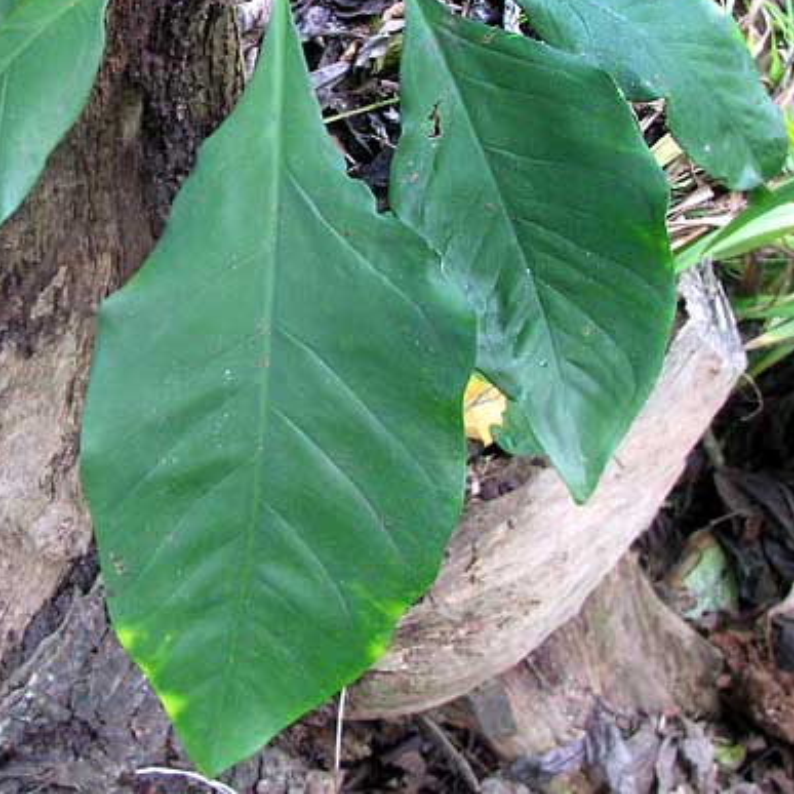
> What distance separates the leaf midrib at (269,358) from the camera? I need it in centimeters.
~45.5cm
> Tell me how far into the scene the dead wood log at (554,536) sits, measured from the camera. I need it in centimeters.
~71.5cm
